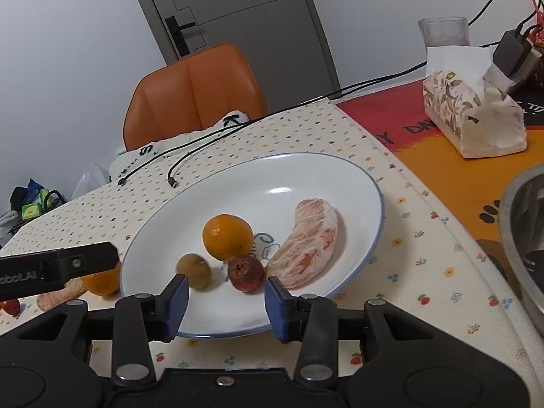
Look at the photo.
Which way should a wrist camera swing, left or right, to re-center its view from the brownish fruit located at [245, 270] to the red fruit located at [12, 307]?
Left.
In the camera's view, which way would the brownish-green fruit located at [191, 266] need to slide to line up with the red fruit located at [12, 307]: right or left?
Left.
